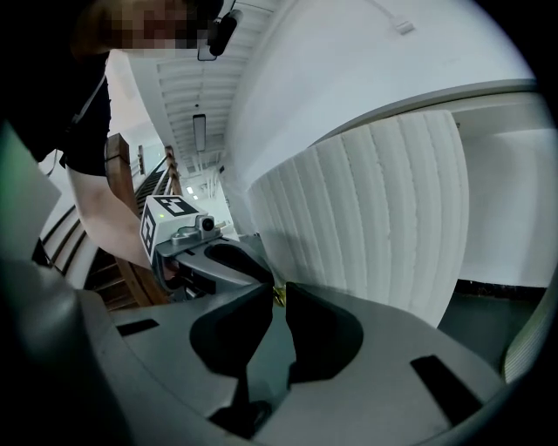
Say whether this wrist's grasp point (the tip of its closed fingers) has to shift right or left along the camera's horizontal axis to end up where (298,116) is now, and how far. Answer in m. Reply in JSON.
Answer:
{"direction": "right", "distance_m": 0.154}

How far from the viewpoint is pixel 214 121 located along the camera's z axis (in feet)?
6.451

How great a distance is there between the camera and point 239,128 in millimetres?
1727

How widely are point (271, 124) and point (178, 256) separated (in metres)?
1.391

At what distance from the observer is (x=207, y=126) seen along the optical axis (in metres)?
2.028

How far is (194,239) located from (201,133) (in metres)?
2.531

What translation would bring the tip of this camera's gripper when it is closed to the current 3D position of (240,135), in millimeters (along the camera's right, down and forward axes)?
(-593, -1395, 1675)

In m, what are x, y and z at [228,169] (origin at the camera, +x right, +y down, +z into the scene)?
(-1.073, -1.128, 2.610)

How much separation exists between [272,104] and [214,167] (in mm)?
3078

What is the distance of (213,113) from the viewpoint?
5.774 ft

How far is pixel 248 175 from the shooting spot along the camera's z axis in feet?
6.481

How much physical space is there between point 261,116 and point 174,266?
5.196 ft

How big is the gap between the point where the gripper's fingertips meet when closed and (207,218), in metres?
0.166

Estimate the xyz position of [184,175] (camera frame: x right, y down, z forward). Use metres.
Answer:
(-2.811, -1.385, 3.306)

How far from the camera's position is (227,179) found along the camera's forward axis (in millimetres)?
2790

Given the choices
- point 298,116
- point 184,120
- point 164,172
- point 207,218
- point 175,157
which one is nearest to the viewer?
point 207,218

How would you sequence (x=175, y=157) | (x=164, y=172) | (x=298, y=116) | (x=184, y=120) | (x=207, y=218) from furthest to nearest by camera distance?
(x=175, y=157) → (x=184, y=120) → (x=164, y=172) → (x=298, y=116) → (x=207, y=218)

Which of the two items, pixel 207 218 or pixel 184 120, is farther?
pixel 184 120

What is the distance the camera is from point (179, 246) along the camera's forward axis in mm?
158

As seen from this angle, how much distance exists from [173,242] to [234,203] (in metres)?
2.963

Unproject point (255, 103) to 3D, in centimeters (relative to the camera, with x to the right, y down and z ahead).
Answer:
(-27.5, -136.4, 119.4)

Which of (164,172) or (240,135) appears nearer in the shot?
(164,172)

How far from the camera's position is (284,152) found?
1115 mm

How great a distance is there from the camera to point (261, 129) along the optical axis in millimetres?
1266

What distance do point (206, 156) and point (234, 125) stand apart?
1.500 m

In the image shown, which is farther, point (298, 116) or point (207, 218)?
point (298, 116)
